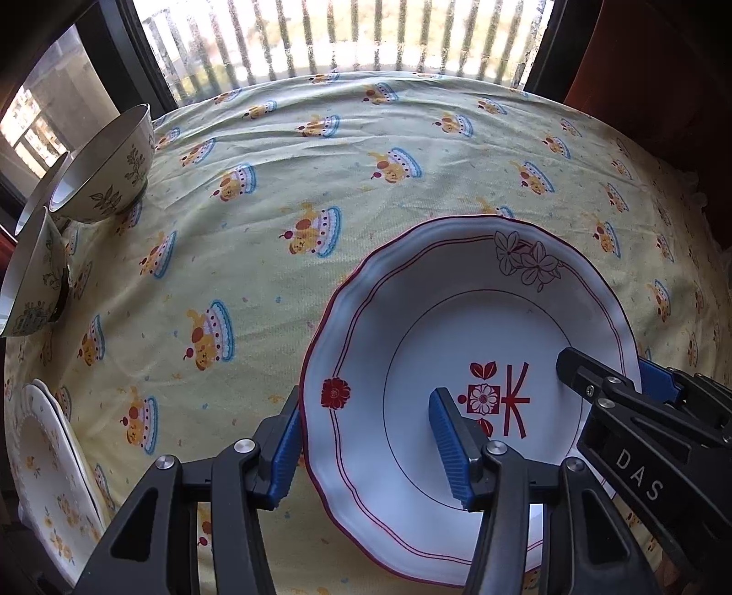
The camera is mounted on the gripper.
Prompt: Along the viewing direction, how far away is the spot at (218, 464)? (in cm) Digits only.
Response: 6.5

Prompt: Along the viewing direction, how far away is the spot at (522, 365)? (in cm) Digits only.
Response: 12.8

Prompt: Along the viewing direction, how far away is the spot at (506, 185)? (in cm) Digits only.
Response: 17.3

Prompt: Along the viewing direction, how far away is the spot at (440, 304)? (in cm) Digits only.
Response: 13.2

Prompt: Along the viewing direction, how far away is the spot at (230, 286)? (in cm) Digits only.
Response: 14.8

Prompt: Along the viewing direction, how far away is the spot at (368, 372)? (in cm) Digits only.
Response: 11.6

Prompt: How much distance separates the camera from the spot at (574, 292)? (in cm) Digits only.
Response: 12.2

Prompt: Work out how far the spot at (506, 185) is from the spot at (574, 292). (in cm) Digits only.
Response: 10.0

